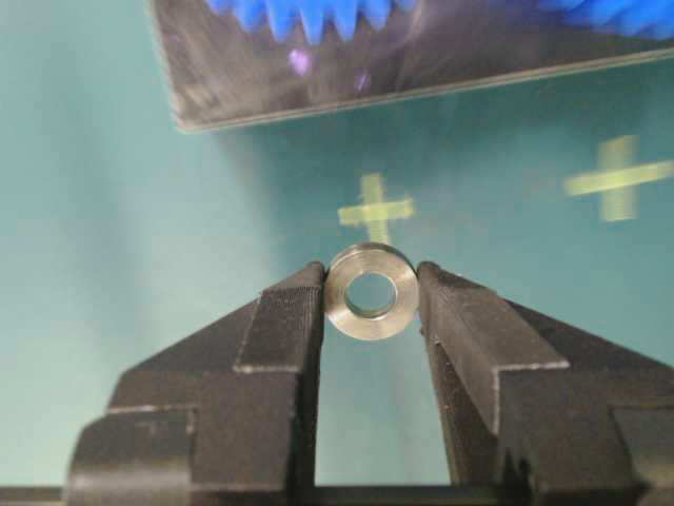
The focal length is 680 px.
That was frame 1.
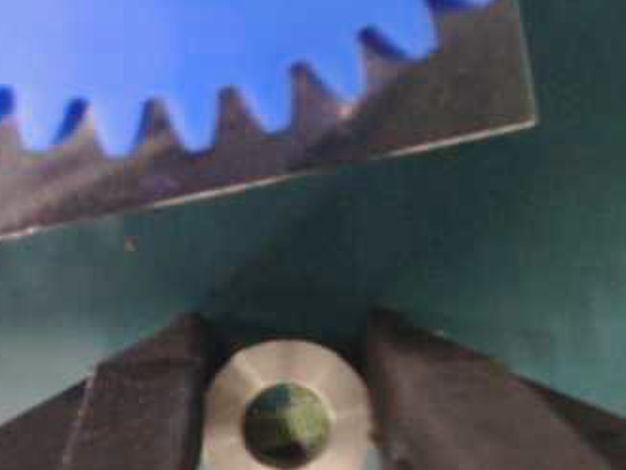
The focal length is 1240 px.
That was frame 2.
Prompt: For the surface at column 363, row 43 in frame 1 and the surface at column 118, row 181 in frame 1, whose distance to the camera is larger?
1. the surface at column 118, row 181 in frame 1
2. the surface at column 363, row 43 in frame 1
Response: 1

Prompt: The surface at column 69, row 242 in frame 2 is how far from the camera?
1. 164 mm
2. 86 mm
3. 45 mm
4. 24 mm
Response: 1

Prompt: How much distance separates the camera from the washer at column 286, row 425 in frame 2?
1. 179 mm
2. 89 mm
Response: 1

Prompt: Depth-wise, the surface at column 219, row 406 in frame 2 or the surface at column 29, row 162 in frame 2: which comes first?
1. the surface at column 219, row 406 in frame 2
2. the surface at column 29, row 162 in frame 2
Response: 2

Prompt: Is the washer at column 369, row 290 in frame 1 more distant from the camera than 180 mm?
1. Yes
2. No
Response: 1

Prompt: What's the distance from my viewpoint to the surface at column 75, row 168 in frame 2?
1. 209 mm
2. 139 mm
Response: 2

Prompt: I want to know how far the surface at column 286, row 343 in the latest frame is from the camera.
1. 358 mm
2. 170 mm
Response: 2

